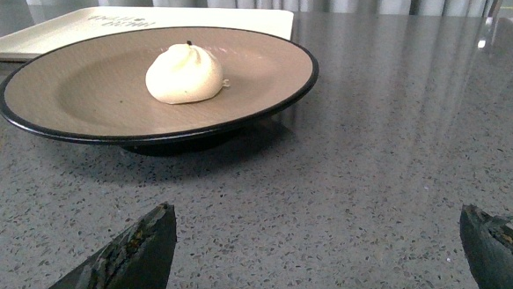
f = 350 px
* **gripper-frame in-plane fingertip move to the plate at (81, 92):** left 164 mm, down 36 mm
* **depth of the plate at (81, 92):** 269 mm
